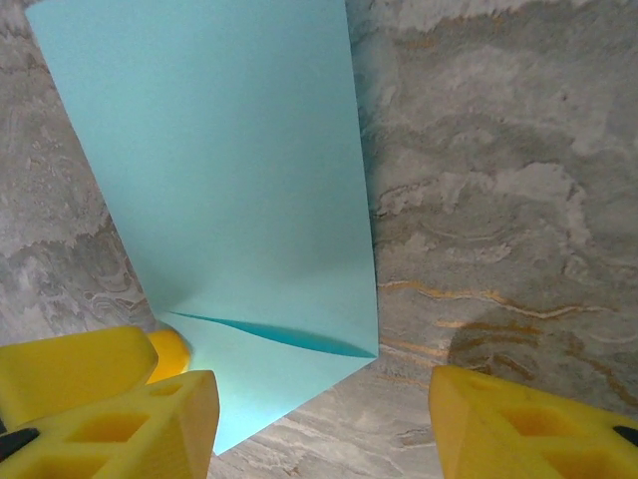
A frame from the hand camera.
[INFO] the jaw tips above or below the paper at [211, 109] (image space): below
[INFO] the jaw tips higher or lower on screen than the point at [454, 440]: higher
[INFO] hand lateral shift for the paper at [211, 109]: 3.2 centimeters to the left
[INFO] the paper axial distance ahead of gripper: 4.6 centimeters
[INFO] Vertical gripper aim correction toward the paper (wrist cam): up
